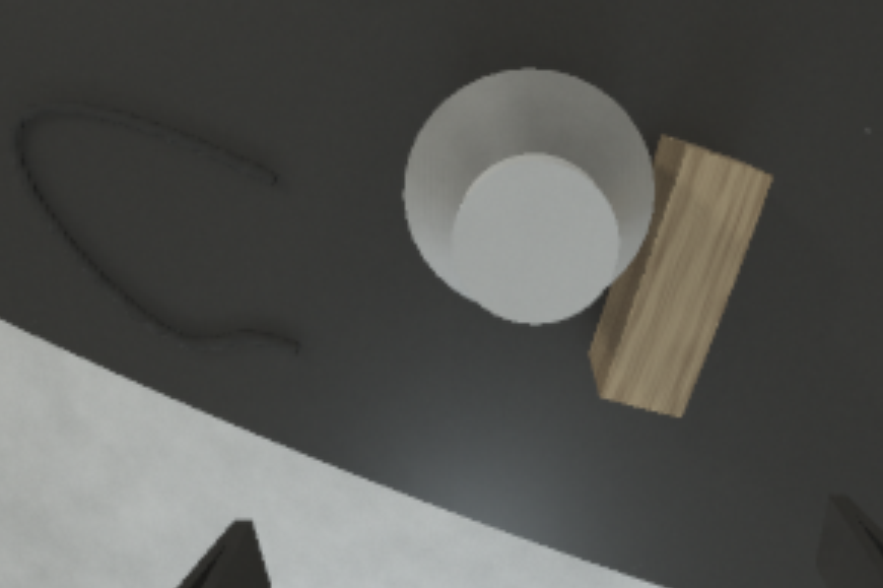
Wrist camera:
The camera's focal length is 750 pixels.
### Should the end effector go left or right so it's aligned with the block seen at (x=677, y=278)?
My answer: right.

### Which vertical way does the arm shift, in its camera's picture, to aim straight at the bottle?
Up, in its own frame.

### I need the distance from the fingertips to the spot at (x=226, y=330). [metres]
Distance is 0.267 meters.

### What is the remaining forward travel for the fingers to reach the block seen at (x=677, y=278)? [metres]
0.176 meters more.

### How far away does the bottle sit from the point where this was shot? [metres]
Roughly 0.128 meters from the viewpoint.

